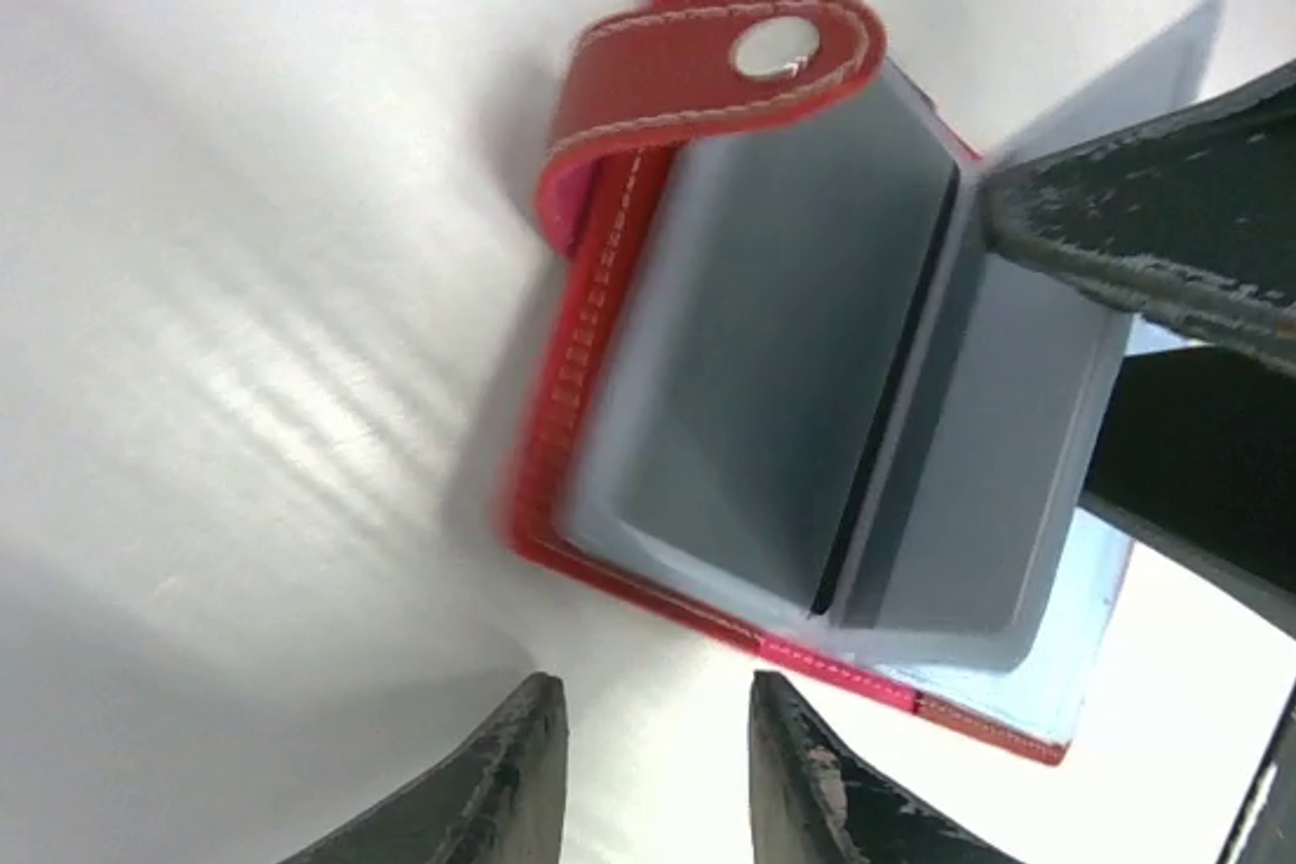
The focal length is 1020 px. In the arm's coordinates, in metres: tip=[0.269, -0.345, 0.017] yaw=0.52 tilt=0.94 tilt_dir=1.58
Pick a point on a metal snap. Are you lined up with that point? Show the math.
Metal snap: pixel (775, 45)
Going straight down, the gripper lands at: (614, 681)
Error right in the image ≈ -0.002 m
Error up in the image ≈ 0.081 m
Image right, in the arm's axes = (cos(yaw), sin(yaw)) = (cos(0.52), sin(0.52)) = (0.868, 0.497)
Image up, in the arm's axes = (-sin(yaw), cos(yaw)) = (-0.497, 0.868)
Move = error right * image right + error up * image up = -0.002 * (0.868, 0.497) + 0.081 * (-0.497, 0.868) = (-0.042, 0.069) m
Target = tip + move = (0.269, -0.345) + (-0.042, 0.069) = (0.227, -0.276) m
Length of the move = sqrt((-0.042)^2 + 0.069^2) = 0.081 m
Lined up (within 0.02 m)? 0.081 >= 0.02, so no
